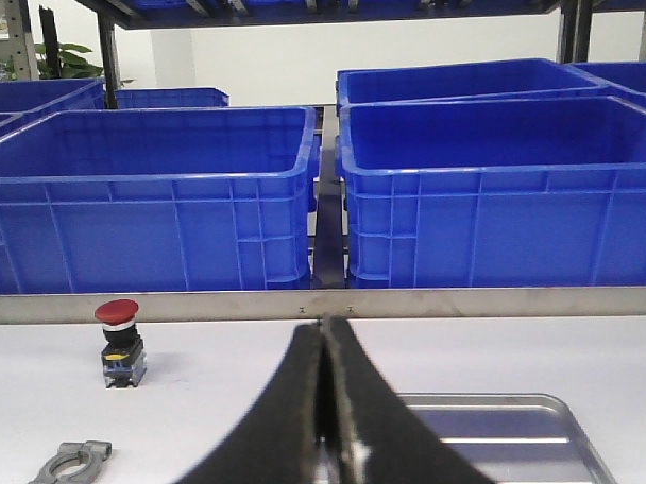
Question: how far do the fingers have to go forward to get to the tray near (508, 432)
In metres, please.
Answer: 0.230 metres in the pointing direction.

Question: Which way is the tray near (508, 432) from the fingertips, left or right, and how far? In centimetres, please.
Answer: Something like 14.7 centimetres to the right.

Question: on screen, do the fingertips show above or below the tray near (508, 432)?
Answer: The fingertips appear above the tray near (508, 432) in the frame.

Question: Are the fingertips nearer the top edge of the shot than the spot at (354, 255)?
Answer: No.

